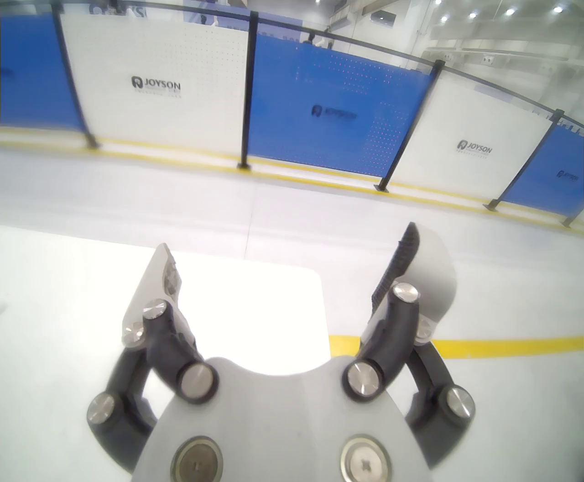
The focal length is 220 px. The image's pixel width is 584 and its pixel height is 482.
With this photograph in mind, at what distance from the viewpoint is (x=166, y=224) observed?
1380mm

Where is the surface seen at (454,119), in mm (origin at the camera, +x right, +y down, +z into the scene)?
(1526, -1020, 1916)

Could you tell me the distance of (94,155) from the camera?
5.889 feet

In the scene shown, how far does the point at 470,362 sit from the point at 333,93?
79.11 inches

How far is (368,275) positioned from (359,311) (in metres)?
0.278

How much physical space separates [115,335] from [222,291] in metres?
0.174

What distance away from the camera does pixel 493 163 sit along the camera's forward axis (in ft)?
7.228

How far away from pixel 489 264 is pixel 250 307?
2079 mm

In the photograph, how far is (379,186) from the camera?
2.254 metres

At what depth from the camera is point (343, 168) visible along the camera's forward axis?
2181 mm

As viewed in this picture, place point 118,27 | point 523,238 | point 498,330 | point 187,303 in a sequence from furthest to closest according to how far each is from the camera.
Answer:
point 523,238 → point 118,27 → point 498,330 → point 187,303

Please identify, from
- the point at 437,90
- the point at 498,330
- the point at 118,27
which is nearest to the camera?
the point at 498,330

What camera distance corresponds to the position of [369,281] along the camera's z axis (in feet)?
4.322

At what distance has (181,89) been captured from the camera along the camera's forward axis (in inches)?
66.89

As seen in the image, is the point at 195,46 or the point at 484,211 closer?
the point at 195,46

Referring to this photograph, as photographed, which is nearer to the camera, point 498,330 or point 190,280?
point 190,280

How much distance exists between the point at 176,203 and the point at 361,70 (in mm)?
1726

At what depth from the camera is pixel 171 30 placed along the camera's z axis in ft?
4.756

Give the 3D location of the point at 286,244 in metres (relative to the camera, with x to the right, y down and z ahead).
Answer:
(-0.009, 0.089, 1.429)

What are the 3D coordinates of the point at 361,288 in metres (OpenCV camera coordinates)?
(0.429, 0.335, 1.268)

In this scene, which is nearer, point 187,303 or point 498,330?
point 187,303

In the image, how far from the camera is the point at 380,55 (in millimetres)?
1634

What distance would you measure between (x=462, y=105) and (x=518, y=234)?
55.21 inches
